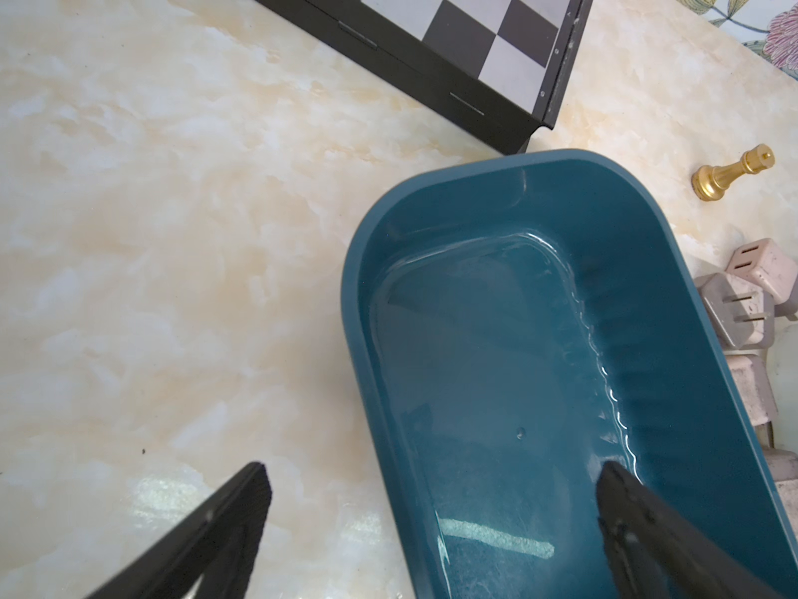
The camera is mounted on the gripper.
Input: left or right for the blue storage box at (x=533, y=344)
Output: Right
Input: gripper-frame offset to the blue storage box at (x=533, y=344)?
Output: 5.8 centimetres right, 2.6 centimetres down and 10.1 centimetres forward
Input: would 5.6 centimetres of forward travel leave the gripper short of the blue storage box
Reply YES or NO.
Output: YES
